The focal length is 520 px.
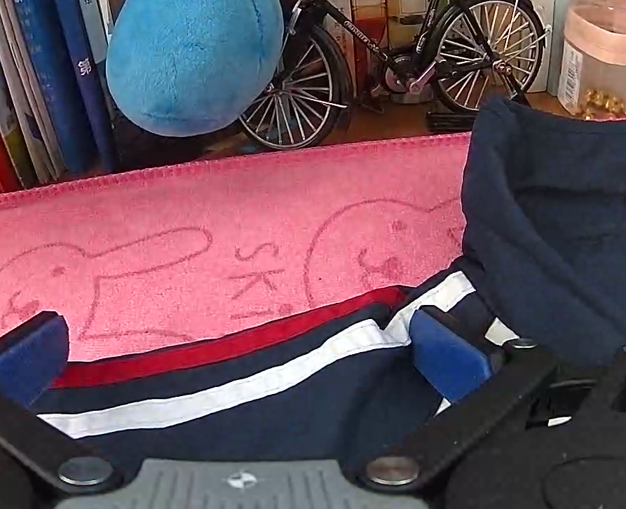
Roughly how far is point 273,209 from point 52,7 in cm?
12.9

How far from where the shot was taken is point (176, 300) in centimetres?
17.6

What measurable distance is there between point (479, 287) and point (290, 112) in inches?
4.89

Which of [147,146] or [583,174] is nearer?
[583,174]

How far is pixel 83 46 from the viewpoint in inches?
7.69

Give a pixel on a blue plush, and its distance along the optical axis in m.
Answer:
(194, 44), 0.167 m

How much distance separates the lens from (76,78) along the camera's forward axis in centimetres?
20.4

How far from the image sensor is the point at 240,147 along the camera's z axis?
0.236 m

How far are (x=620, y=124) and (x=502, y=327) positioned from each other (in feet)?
0.398

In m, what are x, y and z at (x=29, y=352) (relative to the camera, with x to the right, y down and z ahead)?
(-0.062, 0.024, 0.104)

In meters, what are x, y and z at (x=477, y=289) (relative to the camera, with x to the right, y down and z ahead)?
(0.049, 0.011, 0.150)

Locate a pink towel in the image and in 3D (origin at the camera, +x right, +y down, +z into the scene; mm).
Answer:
(116, 241), at (-77, -4, 196)

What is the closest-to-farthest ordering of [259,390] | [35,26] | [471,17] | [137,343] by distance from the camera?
1. [259,390]
2. [137,343]
3. [35,26]
4. [471,17]

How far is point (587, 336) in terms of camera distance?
4.95 inches

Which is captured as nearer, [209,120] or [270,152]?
[209,120]

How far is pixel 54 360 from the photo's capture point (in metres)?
0.118

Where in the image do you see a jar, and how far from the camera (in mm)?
(607,44), 211 mm

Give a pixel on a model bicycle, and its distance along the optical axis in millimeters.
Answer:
(397,44), 232 millimeters

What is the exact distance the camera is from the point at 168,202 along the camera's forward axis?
21.0 centimetres

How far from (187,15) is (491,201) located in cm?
11.8

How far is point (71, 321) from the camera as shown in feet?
0.560
